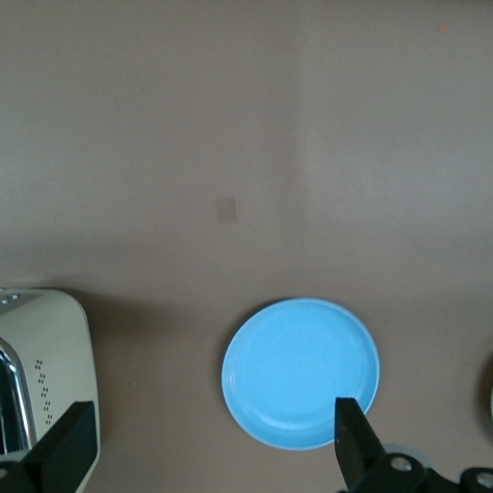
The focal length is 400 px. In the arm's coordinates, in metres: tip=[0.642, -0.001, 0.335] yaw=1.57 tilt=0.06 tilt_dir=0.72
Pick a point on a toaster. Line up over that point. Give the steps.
Toaster: pixel (1, 361)
Going straight down, the gripper lands at: (224, 266)
Gap right in the image: about -0.180 m
Gap up in the image: about -0.043 m
Image right, in the arm's axes = (cos(yaw), sin(yaw)) = (cos(1.57), sin(1.57)) = (0.001, 1.000)
Image up, in the arm's axes = (-sin(yaw), cos(yaw)) = (-1.000, 0.001)
Move = gap right * image right + gap up * image up = -0.180 * (0.001, 1.000) + (-0.043) * (-1.000, 0.001) = (0.043, -0.180) m
Target = tip + move = (0.642, -0.001) + (0.043, -0.180) = (0.685, -0.181) m
Length of the move = sqrt(0.043^2 + (-0.180)^2) = 0.185 m
Already lined up (within 0.02 m)? 0.185 >= 0.02, so no
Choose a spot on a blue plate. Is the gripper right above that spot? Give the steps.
Blue plate: pixel (304, 353)
Going straight down, the gripper lands at: (224, 266)
Gap right in the image: about 0.101 m
Gap up in the image: about -0.115 m
Image right, in the arm's axes = (cos(yaw), sin(yaw)) = (cos(1.57), sin(1.57)) = (0.001, 1.000)
Image up, in the arm's axes = (-sin(yaw), cos(yaw)) = (-1.000, 0.001)
Move = gap right * image right + gap up * image up = 0.101 * (0.001, 1.000) + (-0.115) * (-1.000, 0.001) = (0.115, 0.101) m
Target = tip + move = (0.642, -0.001) + (0.115, 0.101) = (0.757, 0.100) m
Length of the move = sqrt(0.115^2 + 0.101^2) = 0.153 m
Lined up (within 0.02 m)? 0.153 >= 0.02, so no
